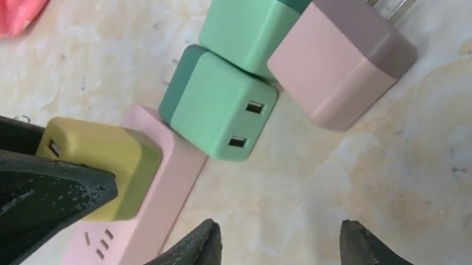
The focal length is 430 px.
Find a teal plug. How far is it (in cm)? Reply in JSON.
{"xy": [219, 101], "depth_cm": 18.9}
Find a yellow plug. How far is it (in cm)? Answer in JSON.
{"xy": [111, 148], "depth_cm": 18.1}
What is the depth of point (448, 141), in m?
0.16
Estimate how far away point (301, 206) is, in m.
0.19
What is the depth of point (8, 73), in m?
0.36
